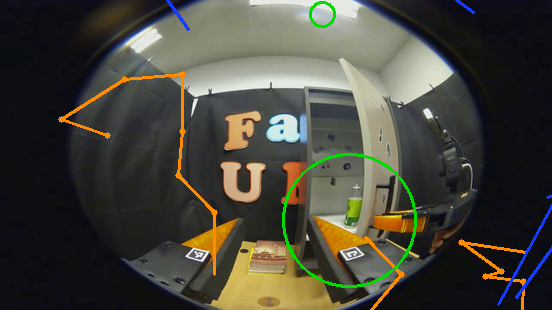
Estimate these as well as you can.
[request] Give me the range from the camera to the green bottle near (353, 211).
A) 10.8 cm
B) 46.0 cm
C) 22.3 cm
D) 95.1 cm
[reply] B) 46.0 cm
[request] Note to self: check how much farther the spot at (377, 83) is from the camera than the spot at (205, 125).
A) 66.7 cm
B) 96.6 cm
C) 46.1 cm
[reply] C) 46.1 cm
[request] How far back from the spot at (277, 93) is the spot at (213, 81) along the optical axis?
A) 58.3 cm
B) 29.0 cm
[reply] A) 58.3 cm
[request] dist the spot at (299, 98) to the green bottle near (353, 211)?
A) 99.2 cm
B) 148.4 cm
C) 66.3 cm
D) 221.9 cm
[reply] A) 99.2 cm
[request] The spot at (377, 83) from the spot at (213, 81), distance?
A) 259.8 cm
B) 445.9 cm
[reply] A) 259.8 cm
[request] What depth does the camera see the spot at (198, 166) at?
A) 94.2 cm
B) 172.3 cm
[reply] A) 94.2 cm
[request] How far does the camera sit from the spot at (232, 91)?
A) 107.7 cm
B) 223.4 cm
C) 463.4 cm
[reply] A) 107.7 cm
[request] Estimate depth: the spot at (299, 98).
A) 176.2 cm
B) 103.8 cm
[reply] B) 103.8 cm
